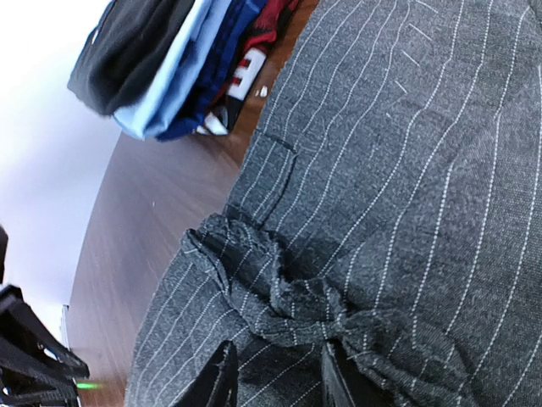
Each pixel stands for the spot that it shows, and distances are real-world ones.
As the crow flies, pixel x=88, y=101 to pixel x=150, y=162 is 14 centimetres.
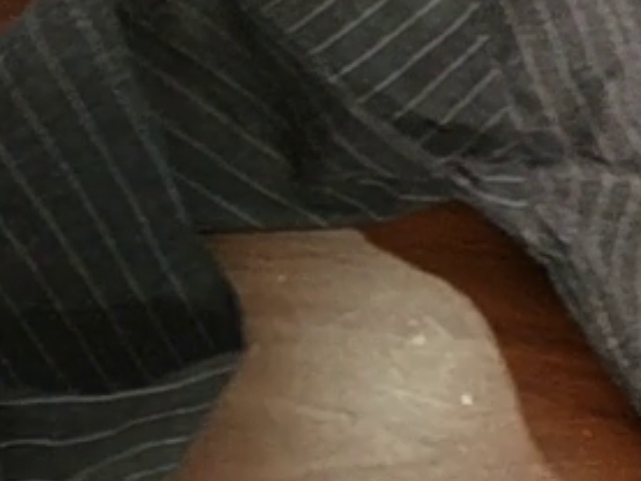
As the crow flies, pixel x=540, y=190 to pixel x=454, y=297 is 5 centimetres.
